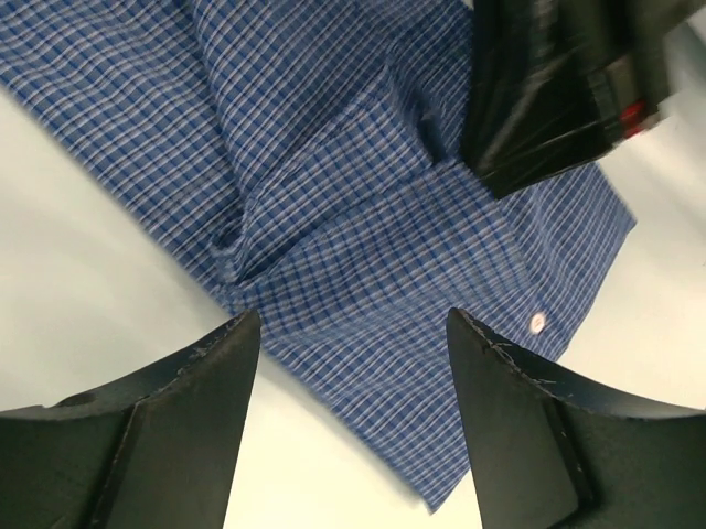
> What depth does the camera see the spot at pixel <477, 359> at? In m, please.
About 0.113 meters.
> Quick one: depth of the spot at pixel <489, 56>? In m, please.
About 0.190 meters.
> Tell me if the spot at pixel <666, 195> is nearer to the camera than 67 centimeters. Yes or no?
Yes.
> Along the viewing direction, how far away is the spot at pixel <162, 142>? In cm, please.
About 22.3 centimeters.
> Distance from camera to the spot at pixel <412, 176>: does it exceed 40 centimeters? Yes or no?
No.
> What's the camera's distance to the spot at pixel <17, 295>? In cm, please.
About 20.2 centimeters.
